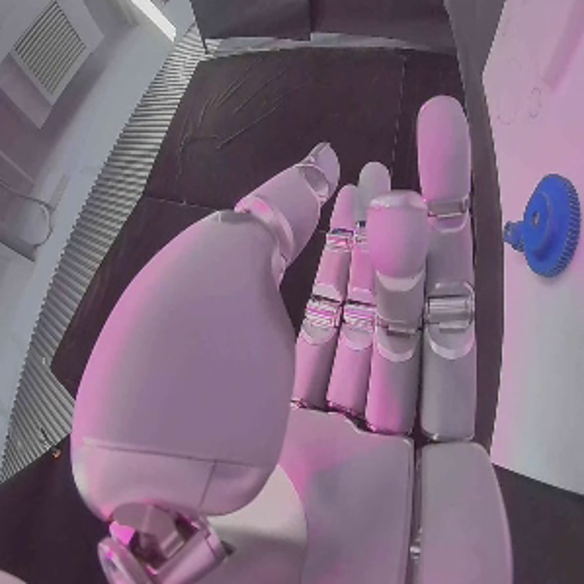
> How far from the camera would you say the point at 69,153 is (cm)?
Its depth is about 136 centimeters.
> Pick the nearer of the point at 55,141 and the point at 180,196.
That would be the point at 180,196.
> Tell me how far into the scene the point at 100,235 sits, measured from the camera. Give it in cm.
About 112 centimeters.
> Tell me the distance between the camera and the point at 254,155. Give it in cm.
It's about 92 centimeters away.
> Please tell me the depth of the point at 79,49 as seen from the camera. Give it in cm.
Approximately 125 centimeters.
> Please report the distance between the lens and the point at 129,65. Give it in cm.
146 centimeters.
